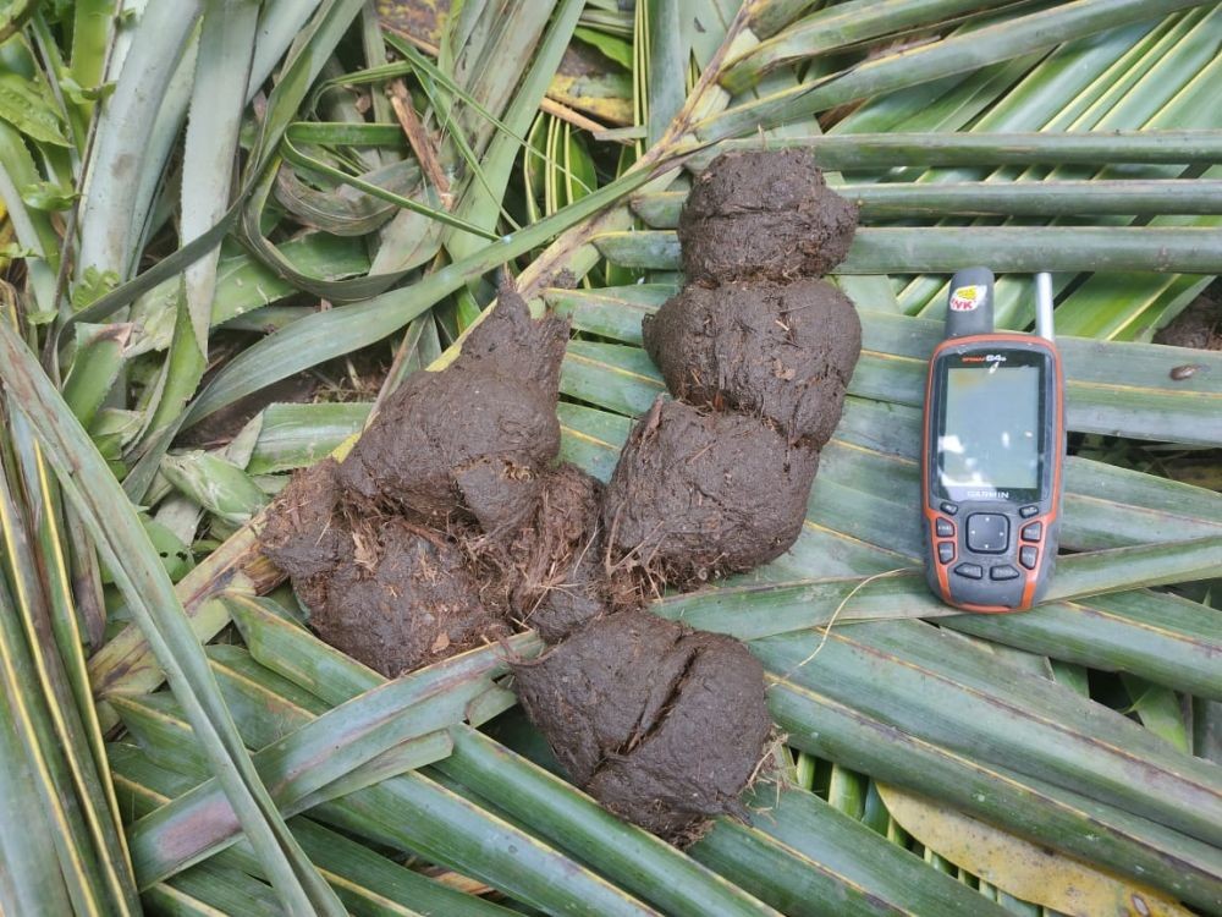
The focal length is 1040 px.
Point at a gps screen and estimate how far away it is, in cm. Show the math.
Position in the image: (990, 430)
Edges: (978, 497), (1001, 364)
Size in the image = √((1001 - 978)² + (497 - 364)²) = 135 px
Physical size ≈ 6.1 cm
Depth = focal length × physical size / size in the image = 1040 × 6.1 / 135 = 47.0 cm
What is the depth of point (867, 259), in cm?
52.6
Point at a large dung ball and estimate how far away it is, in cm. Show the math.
Position in the image: (651, 719)
Edges: (517, 665), (754, 768)
Size in the image = √((754 - 517)² + (768 - 665)²) = 258 px
Physical size ≈ 11.1 cm
Depth = focal length × physical size / size in the image = 1040 × 11.1 / 258 = 44.7 cm
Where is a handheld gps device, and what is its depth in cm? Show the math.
Position in the image: (992, 454)
Edges: (990, 610), (992, 275)
Size in the image = √((992 - 990)² + (610 - 275)²) = 335 px
Physical size ≈ 15.2 cm
Depth = focal length × physical size / size in the image = 1040 × 15.2 / 335 = 47.2 cm
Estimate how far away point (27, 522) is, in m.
0.471
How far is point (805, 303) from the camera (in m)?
0.493
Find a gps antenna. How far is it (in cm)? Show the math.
Position in the image: (969, 303)
Edges: (963, 336), (976, 268)
Size in the image = √((976 - 963)² + (336 - 268)²) = 69 px
Physical size ≈ 3.3 cm
Depth = focal length × physical size / size in the image = 1040 × 3.3 / 69 = 49.7 cm
